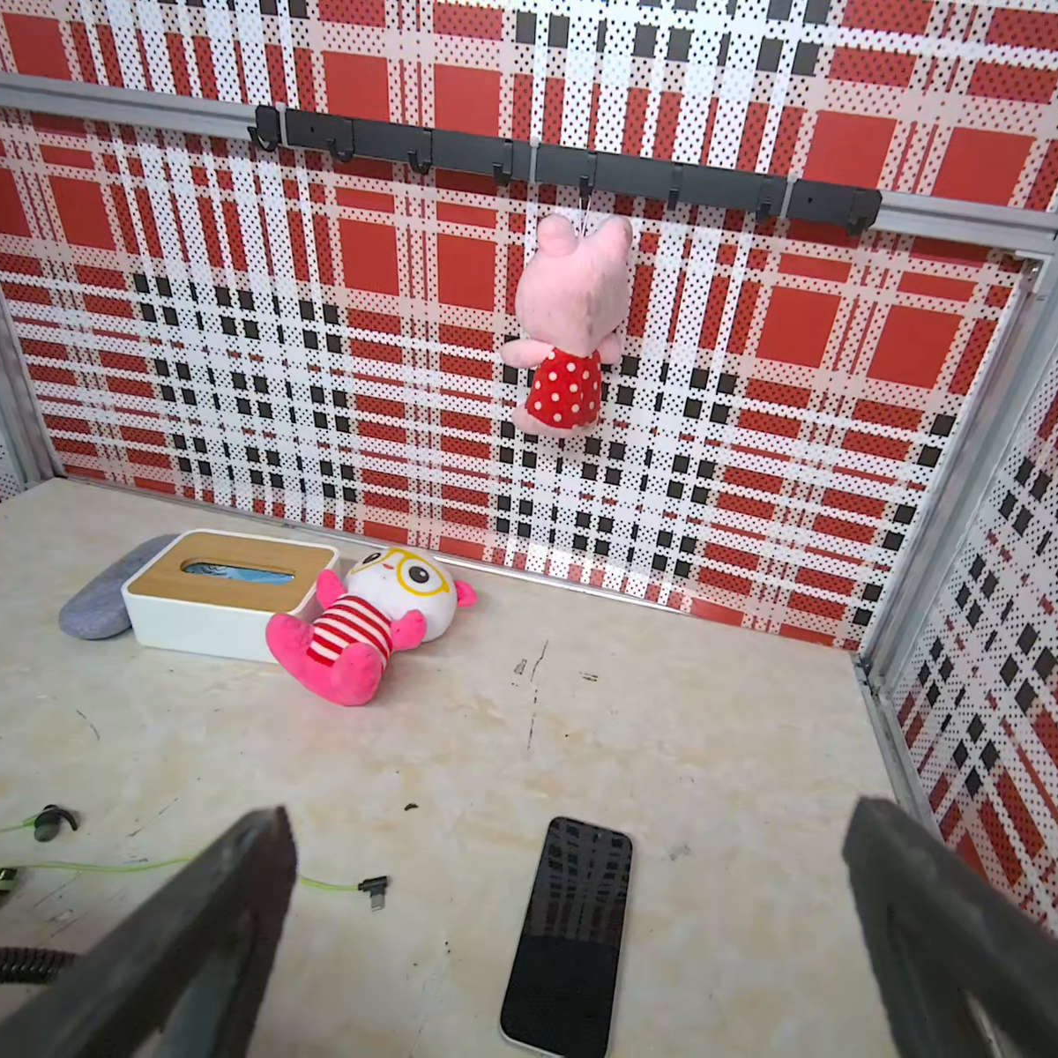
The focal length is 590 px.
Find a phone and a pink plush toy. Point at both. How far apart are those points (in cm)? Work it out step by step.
Phone: pixel (558, 1001), depth ≈ 38.5 cm
Pink plush toy: pixel (576, 280), depth ≈ 54.3 cm
Gap across the image ≈ 49.7 cm
Depth gap = 54.3 − 38.5 = 15.8 cm
Distance = √(gap across the image² + depth gap²) = √(49.7² + 15.8²) = 52.2 cm
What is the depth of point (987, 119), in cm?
50.7
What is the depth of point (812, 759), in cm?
58.4
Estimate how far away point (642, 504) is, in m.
0.76
